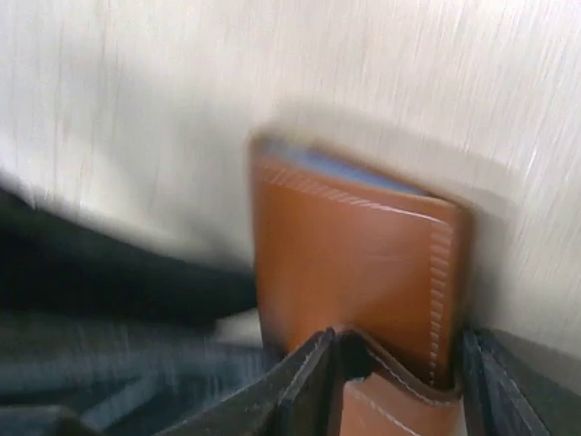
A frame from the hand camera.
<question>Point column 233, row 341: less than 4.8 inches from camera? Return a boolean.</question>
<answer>false</answer>
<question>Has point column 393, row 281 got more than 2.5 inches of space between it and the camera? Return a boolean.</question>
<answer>true</answer>
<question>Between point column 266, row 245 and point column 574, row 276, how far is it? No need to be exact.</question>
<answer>roughly 4 inches</answer>
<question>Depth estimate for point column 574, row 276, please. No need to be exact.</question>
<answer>roughly 5 inches</answer>
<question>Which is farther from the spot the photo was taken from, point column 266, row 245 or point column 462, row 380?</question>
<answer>point column 266, row 245</answer>
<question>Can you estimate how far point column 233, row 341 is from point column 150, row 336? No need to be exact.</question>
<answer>roughly 1 inch</answer>
